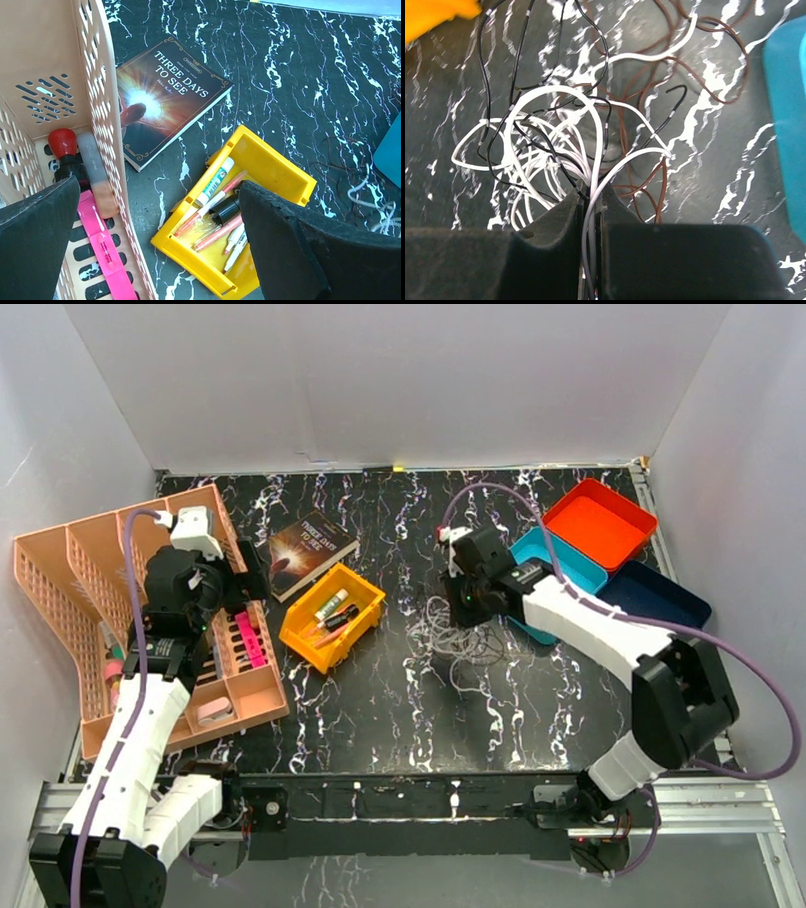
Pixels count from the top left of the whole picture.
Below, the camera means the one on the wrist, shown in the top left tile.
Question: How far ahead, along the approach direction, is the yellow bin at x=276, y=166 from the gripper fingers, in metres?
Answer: 0.126 m ahead.

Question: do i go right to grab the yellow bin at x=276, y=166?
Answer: Yes.

